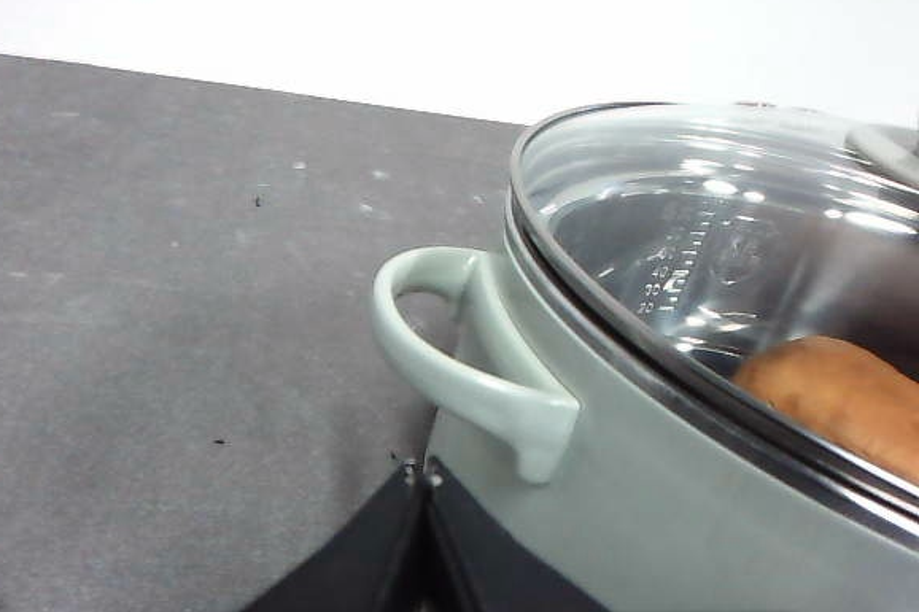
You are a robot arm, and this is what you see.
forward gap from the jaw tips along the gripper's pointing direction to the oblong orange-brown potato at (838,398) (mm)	111
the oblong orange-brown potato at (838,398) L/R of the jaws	right
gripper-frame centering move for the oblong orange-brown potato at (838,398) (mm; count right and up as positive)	[143, -36]
